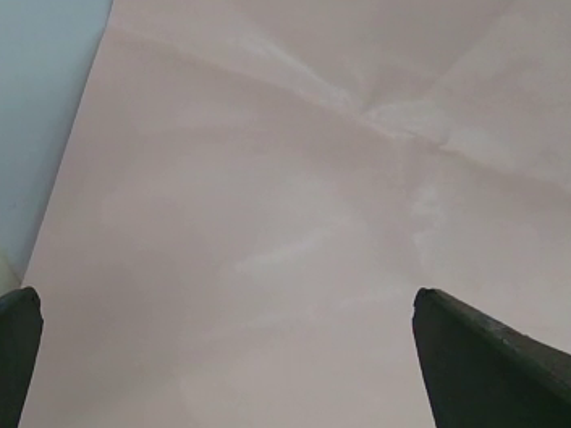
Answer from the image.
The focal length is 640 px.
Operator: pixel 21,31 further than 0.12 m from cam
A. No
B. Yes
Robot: B.
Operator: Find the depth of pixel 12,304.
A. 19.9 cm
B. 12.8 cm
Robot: B.
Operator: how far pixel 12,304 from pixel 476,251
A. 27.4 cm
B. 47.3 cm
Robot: A.
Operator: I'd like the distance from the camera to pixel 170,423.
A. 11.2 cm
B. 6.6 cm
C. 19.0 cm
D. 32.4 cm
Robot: D.
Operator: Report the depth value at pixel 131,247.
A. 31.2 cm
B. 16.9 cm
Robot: A.
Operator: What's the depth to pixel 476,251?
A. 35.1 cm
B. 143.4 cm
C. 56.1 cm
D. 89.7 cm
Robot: A.
